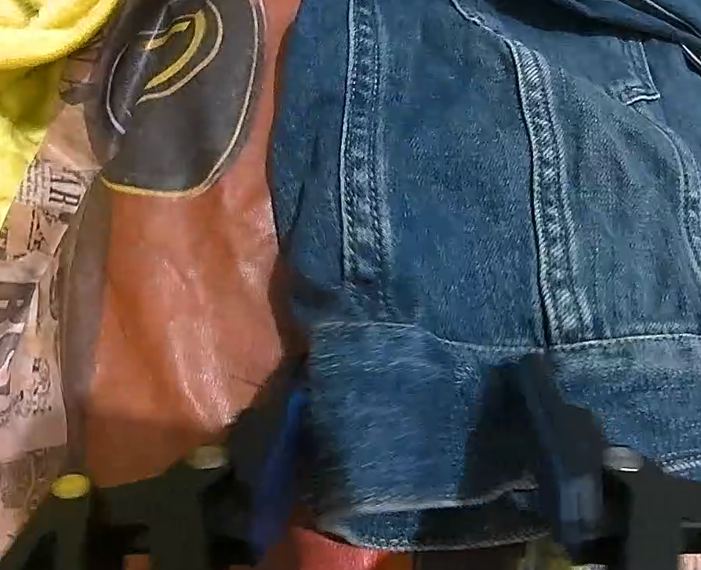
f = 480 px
- camera-to-point at (343, 149) distance: 13.6 centimeters
- the point at (359, 217) z-depth: 12.8 centimeters
- true distance the point at (359, 217) to the point at (293, 285): 2.5 centimeters
- the point at (343, 149) to the point at (641, 268) dist: 9.8 centimeters
- the point at (162, 433) camera range: 12.3 centimeters
